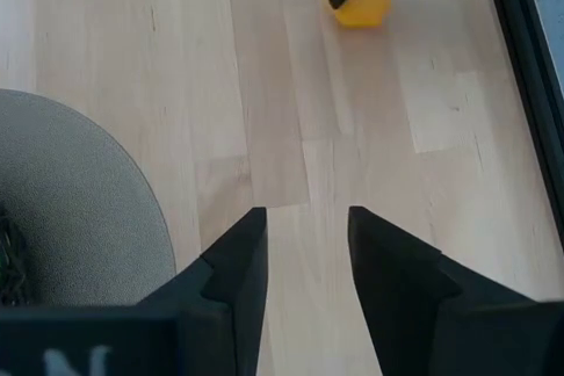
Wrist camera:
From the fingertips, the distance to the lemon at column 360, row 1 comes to 0.260 meters.
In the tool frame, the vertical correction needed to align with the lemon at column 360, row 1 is 0.074 meters up.
